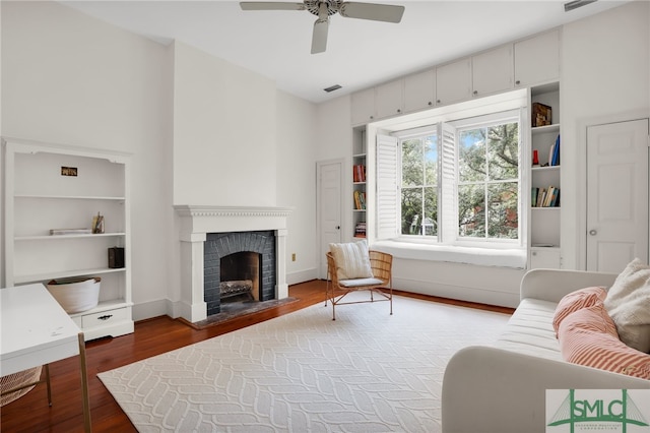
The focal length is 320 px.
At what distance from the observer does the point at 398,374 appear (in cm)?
223

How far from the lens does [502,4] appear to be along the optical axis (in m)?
2.88

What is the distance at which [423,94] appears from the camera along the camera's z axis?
421cm

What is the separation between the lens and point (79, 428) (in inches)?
67.7

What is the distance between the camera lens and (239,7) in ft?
9.52

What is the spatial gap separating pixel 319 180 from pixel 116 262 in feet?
10.4

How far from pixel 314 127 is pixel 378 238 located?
2126 mm

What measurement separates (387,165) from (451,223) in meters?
1.27

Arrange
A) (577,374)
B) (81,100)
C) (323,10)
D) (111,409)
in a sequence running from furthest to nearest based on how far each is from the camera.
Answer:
(81,100), (323,10), (111,409), (577,374)

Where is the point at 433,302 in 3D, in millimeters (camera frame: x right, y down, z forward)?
(1329, 1055, 3992)

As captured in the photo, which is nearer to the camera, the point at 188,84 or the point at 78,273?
the point at 78,273

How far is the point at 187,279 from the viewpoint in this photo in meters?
3.42

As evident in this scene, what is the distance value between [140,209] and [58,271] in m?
0.86

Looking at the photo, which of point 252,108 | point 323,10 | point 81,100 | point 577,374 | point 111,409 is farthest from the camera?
point 252,108

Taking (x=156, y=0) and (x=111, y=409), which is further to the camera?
(x=156, y=0)

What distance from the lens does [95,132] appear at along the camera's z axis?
10.1 ft

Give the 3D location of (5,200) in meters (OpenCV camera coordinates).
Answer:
(-2.40, -0.12, 2.45)

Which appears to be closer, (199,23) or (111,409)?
(111,409)

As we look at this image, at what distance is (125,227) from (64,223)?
0.48m

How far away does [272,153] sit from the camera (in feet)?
14.5

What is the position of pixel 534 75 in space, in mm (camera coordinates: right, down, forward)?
(2202, -1477, 3410)

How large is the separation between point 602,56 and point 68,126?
4.96 metres

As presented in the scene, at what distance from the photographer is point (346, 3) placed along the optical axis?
7.60ft
